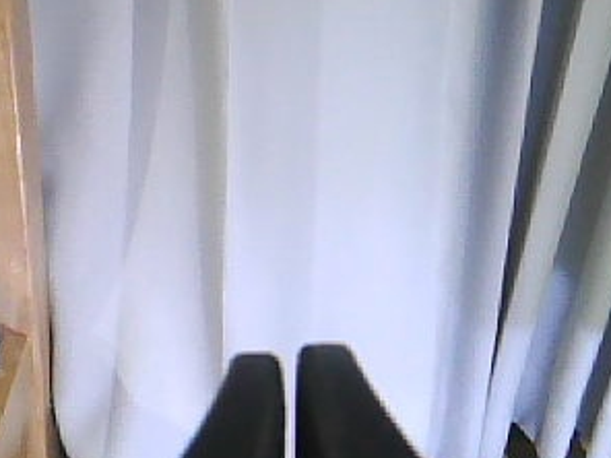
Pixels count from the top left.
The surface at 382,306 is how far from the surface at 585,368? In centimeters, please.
Best guess: 36.4 cm.
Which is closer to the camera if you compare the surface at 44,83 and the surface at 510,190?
The surface at 44,83 is closer.
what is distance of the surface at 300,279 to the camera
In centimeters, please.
Close to 101.7 cm.
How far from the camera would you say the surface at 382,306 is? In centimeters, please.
103.9 cm from the camera.
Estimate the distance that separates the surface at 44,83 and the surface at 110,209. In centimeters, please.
Somewhere around 13.9 cm.
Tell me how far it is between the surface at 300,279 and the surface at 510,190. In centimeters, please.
roughly 26.5 cm
